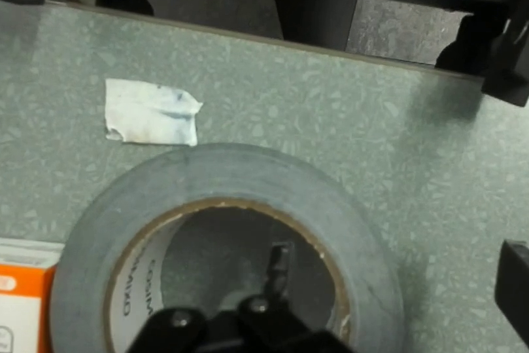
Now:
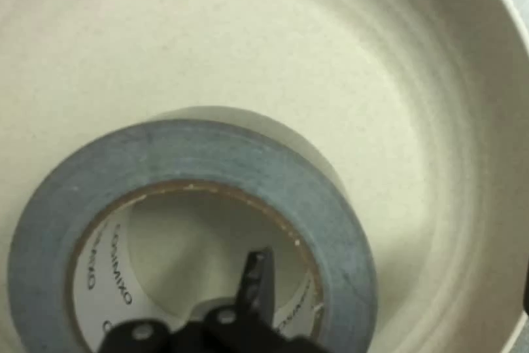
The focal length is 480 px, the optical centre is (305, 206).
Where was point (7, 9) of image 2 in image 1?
out of view
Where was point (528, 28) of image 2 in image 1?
out of view
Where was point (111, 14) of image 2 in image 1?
out of view
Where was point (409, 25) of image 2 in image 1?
out of view
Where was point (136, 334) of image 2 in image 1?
on the gripper
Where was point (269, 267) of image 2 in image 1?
on the gripper
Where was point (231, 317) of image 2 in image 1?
on the gripper
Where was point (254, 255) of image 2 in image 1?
on the gripper
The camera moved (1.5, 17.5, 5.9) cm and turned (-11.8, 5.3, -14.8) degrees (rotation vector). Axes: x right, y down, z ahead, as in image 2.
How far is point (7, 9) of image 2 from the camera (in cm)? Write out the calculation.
Same point in image 1: out of view, so can't triangulate
Estimated depth ≈ 17.1 cm
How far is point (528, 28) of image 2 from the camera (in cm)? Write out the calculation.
Same point in image 1: out of view, so can't triangulate
Estimated depth ≈ 18.6 cm
